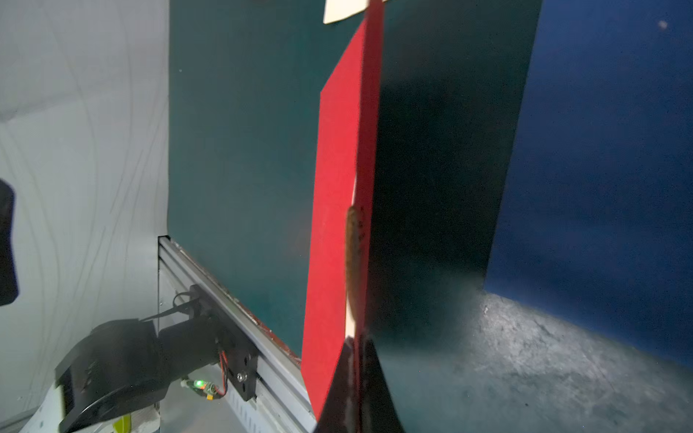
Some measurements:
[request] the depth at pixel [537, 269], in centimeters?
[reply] It's roughly 12.2 cm from the lens.
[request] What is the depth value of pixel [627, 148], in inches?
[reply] It's roughly 3.9 in from the lens.
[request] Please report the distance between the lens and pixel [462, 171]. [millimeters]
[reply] It's about 143 mm away.
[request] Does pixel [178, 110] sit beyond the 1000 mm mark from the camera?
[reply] No.
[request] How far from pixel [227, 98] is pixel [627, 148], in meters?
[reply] About 0.369 m apart.
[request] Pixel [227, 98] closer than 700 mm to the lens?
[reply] Yes.
